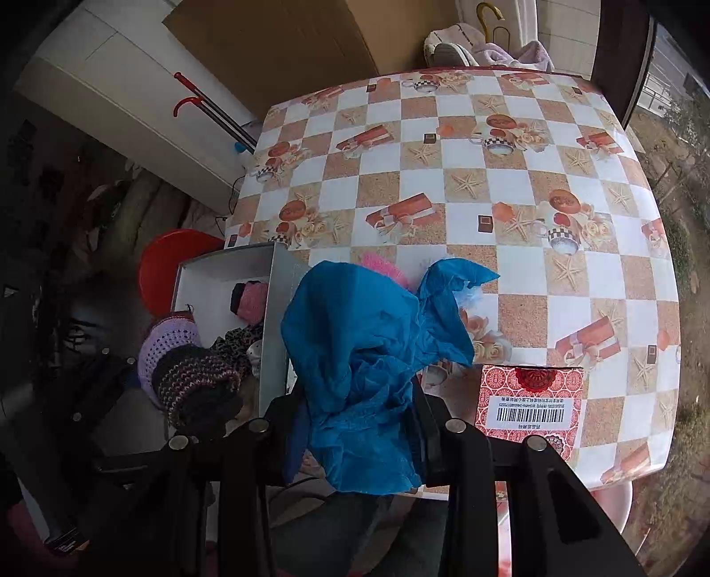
- the red carton at (530, 408) camera distance: 14.1cm
- the spot at pixel (391, 436) vs the spot at pixel (339, 130) farther: the spot at pixel (339, 130)
- 3D distance between the red carton at (530, 408) and the spot at pixel (590, 349): 20.5cm
- the blue cloth at (355, 355) depth estimate: 9.2cm
- distance the blue cloth at (355, 355) to the spot at pixel (391, 436): 3.8cm
- range offset the spot at pixel (453, 112) behind the spot at pixel (576, 409): 24.3cm
